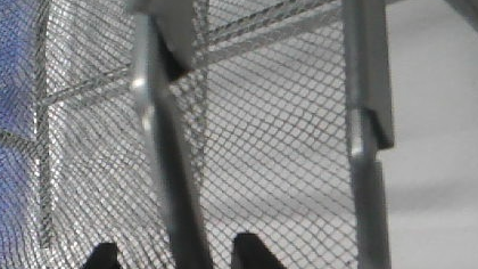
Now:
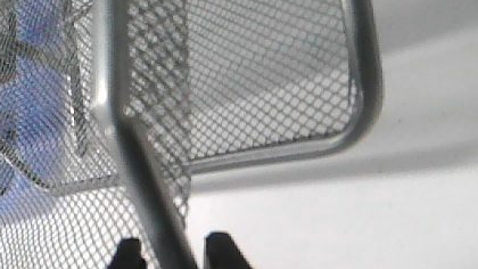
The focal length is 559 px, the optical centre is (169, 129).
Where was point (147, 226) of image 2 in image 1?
moved
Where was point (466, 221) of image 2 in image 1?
out of view
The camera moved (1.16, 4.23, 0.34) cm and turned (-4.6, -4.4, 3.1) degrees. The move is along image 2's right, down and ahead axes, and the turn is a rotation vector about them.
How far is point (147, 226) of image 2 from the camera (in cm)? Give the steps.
In image 1: it moved, so can't triangulate
Depth ~ 9.0 cm
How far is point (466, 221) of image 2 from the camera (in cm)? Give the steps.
In image 1: out of view, so can't triangulate
Depth ~ 16.3 cm
